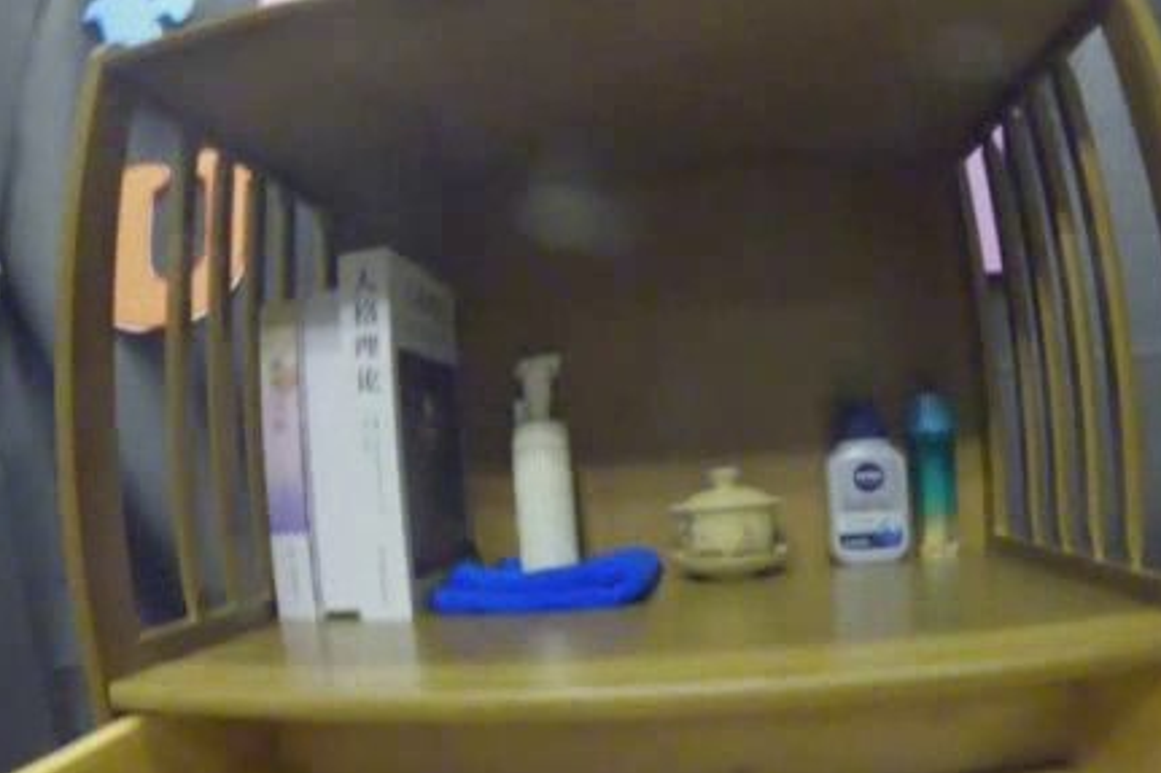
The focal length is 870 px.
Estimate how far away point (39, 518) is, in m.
1.03
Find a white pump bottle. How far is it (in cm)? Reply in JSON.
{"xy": [542, 461], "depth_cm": 63.0}
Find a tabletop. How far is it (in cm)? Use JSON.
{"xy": [777, 628], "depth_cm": 45.8}
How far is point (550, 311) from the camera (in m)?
0.67
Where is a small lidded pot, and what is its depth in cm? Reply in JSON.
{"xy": [731, 523], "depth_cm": 60.0}
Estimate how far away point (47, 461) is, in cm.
102.6
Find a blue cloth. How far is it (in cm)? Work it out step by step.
Pixel: (548, 583)
Edges: (425, 596), (661, 573)
Size in pixels = √((661 − 425)² + (596 − 573)²) = 237 px
Real size ≈ 15.6 cm
Distance = focal length × real size / size in pixels = 870 × 15.6 / 237 = 57.3 cm
